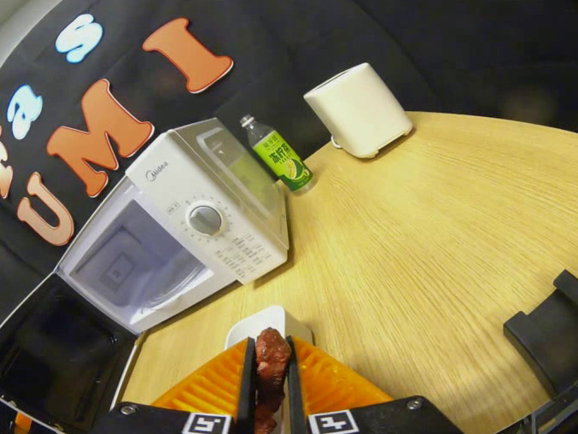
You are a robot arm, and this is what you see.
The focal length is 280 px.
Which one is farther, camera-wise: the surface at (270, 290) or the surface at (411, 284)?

surface at (270, 290)

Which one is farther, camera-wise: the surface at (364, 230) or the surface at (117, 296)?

surface at (117, 296)

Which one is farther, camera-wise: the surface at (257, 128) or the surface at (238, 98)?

surface at (238, 98)

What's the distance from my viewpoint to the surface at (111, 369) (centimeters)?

35.5

